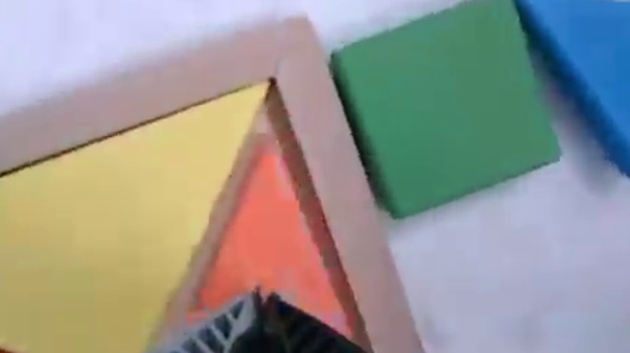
* **width of the green square (millimetres):** 34
* **the green square depth from viewpoint (millimetres):** 116
